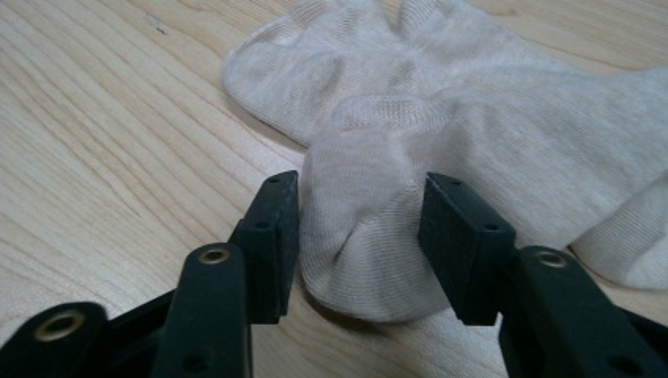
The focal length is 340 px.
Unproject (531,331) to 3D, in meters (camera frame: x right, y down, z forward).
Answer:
(0.033, 0.024, 0.056)

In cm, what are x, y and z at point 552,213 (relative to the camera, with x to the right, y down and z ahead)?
(5.4, 0.6, 8.4)

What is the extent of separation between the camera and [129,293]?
99 mm

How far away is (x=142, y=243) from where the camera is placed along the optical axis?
0.106 metres

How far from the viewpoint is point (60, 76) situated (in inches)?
5.42

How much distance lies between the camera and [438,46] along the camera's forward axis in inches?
5.37

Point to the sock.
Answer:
(473,101)

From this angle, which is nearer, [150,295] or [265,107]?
[150,295]

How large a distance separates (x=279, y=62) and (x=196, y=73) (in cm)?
3.6

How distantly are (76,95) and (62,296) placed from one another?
80 millimetres

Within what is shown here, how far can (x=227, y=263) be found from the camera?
0.062 m

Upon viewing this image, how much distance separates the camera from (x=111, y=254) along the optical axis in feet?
0.343

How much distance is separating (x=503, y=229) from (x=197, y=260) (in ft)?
0.188

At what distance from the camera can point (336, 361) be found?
93mm

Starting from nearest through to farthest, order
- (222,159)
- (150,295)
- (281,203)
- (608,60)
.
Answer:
(281,203)
(150,295)
(222,159)
(608,60)

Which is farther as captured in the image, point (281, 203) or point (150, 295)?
point (150, 295)

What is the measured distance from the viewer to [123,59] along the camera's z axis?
0.143 metres
